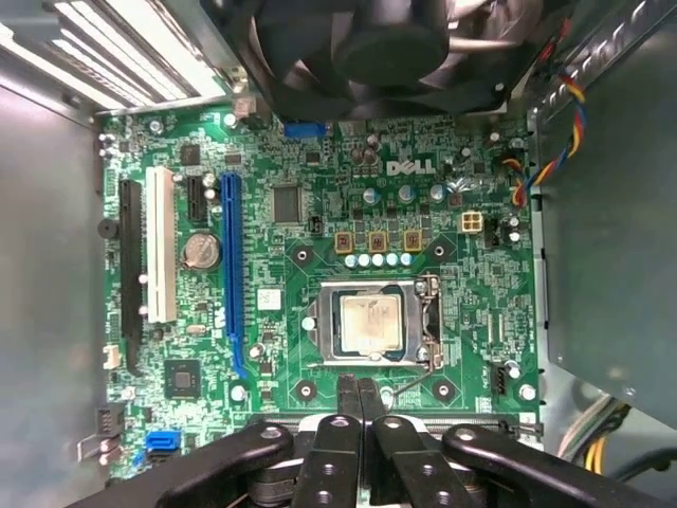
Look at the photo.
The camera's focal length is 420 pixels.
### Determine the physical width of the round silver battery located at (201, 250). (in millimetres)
~22 mm

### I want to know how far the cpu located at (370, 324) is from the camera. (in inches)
~8.9 in

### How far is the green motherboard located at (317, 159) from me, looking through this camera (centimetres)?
~23.6 cm

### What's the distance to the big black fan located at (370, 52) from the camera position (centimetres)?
~12.8 cm

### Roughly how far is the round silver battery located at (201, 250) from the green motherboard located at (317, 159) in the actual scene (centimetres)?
~8.3 cm

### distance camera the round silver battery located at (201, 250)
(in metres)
~0.237 m

